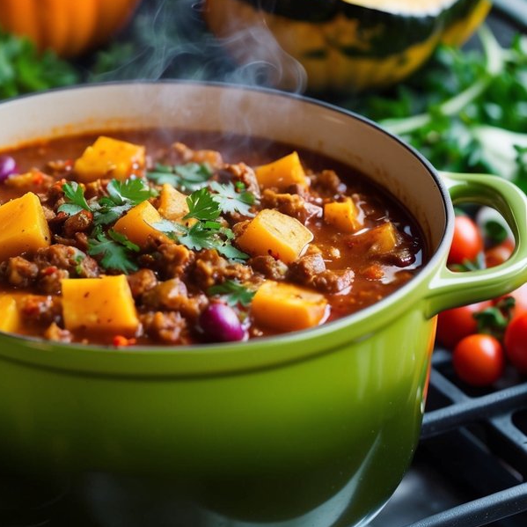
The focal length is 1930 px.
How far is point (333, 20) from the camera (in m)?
1.004
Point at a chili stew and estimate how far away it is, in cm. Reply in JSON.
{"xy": [154, 242], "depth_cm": 75.0}
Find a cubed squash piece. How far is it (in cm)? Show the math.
Pixel: (274, 237)
Edges: (239, 234), (312, 237)
Size in pixels = √((312 - 239)² + (237 - 234)²) = 73 px
Real size ≈ 2.9 cm
Distance = focal length × real size / size in pixels = 1930 × 2.9 / 73 = 76.7 cm
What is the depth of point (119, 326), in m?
0.718
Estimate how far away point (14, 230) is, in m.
0.757
